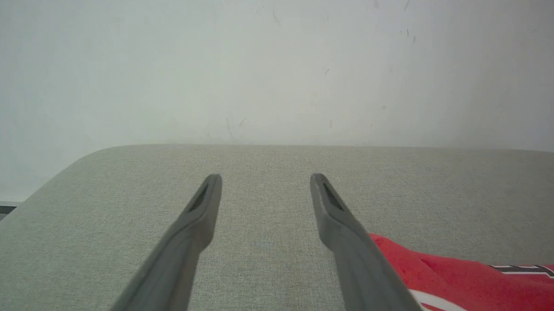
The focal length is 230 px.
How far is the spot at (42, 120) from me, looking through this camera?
The spot at (42, 120) sits 59.7 centimeters from the camera.
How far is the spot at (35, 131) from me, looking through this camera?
The spot at (35, 131) sits 61.5 centimeters from the camera.
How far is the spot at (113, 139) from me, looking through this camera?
The spot at (113, 139) sits 62.9 centimeters from the camera.
